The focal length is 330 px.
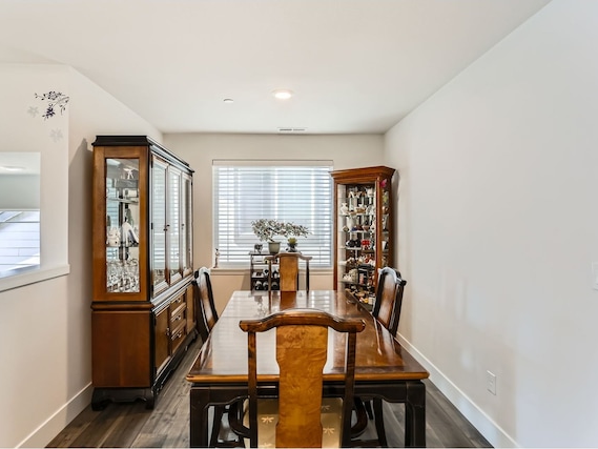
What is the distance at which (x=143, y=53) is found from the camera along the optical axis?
85.7 inches

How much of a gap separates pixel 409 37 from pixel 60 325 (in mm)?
2971

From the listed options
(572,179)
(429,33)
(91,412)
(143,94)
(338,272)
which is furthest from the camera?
(338,272)

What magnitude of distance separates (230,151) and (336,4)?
2.90 metres

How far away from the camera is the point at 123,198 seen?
8.66 ft

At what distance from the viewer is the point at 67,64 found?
2320mm

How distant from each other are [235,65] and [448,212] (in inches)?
79.8

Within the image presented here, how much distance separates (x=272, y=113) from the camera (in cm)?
348

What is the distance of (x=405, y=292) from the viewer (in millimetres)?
3731

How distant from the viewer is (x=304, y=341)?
4.06ft

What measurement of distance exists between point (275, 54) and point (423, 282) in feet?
7.96

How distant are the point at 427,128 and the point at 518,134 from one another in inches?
49.3

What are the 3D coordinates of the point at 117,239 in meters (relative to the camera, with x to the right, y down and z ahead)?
(-1.45, 0.12, 2.59)

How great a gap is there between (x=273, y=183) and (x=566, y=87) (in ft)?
10.8

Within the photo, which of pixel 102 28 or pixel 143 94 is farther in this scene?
pixel 143 94

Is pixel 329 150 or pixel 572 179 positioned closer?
pixel 572 179

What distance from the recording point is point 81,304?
2.48 meters

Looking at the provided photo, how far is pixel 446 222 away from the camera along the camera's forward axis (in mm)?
2836

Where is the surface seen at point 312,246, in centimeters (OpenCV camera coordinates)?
(18, 30, 459)

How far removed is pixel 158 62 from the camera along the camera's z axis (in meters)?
2.31

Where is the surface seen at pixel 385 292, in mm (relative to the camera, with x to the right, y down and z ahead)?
(588, 470, 2319)

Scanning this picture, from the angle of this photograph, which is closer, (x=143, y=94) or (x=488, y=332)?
(x=488, y=332)

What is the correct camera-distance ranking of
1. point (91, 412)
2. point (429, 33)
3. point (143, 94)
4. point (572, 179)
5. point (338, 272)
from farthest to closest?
point (338, 272)
point (143, 94)
point (91, 412)
point (429, 33)
point (572, 179)
